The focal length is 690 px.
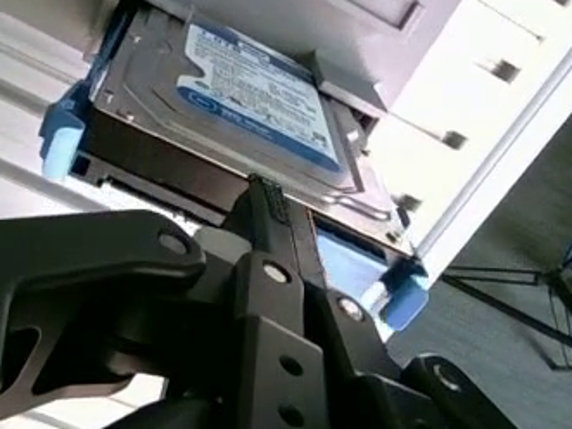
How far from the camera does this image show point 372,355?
0.11m

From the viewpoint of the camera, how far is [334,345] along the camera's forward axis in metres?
0.11

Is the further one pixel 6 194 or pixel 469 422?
pixel 6 194

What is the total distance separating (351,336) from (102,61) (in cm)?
14.4

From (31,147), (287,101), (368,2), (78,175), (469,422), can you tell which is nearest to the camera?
(469,422)

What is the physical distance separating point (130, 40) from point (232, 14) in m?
0.09

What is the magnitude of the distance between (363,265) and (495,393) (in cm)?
151.2

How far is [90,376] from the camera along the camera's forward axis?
10.3 cm

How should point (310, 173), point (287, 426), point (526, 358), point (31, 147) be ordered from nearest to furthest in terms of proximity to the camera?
1. point (287, 426)
2. point (310, 173)
3. point (31, 147)
4. point (526, 358)

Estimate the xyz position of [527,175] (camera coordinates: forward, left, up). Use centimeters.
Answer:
(131.5, -44.3, 6.9)

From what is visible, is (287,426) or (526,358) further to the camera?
(526,358)

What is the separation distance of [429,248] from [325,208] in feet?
0.66

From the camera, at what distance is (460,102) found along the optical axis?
13.77 inches

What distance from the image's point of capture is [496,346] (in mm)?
1517

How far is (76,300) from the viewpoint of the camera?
0.312ft

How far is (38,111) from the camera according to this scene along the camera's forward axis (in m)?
0.33

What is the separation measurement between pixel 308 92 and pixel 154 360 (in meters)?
0.19

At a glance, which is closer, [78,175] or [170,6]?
[78,175]

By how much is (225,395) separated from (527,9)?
29.3 cm

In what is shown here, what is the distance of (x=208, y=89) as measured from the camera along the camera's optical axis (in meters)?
0.23

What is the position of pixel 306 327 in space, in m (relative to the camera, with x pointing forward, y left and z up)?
(0.121, -0.004, -0.020)

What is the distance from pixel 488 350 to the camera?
151.8 cm

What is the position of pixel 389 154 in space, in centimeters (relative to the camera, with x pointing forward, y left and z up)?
(36.0, -5.2, 3.0)
